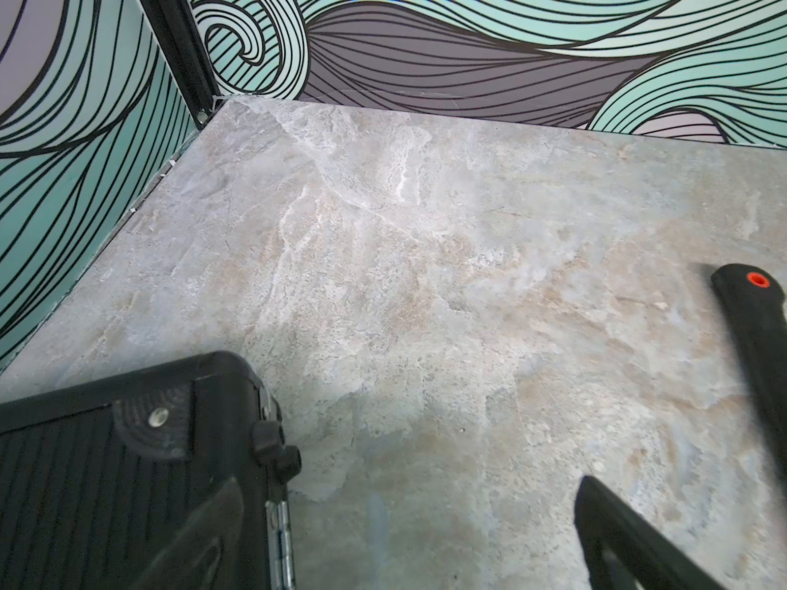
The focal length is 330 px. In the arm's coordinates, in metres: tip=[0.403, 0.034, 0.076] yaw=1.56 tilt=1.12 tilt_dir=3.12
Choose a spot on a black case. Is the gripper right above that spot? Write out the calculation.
Black case: at (85, 498)
Going straight down, the gripper lands at: (402, 518)
Offset right in the image ≈ -0.103 m
Offset up in the image ≈ 0.000 m
Image right, in the arm's axes = (cos(yaw), sin(yaw)) = (cos(1.56), sin(1.56)) = (0.011, 1.000)
Image up, in the arm's axes = (-sin(yaw), cos(yaw)) = (-1.000, 0.011)
Move = offset right · image right + offset up · image up = -0.103 · (0.011, 1.000) + 0.000 · (-1.000, 0.011) = (-0.001, -0.103) m
Target = tip + move = (0.403, 0.034) + (-0.001, -0.103) = (0.402, -0.069) m
Length of the move = √((-0.001)² + (-0.103)²) = 0.103 m
Lined up (within 0.02 m)? 0.103 ≥ 0.02, so no
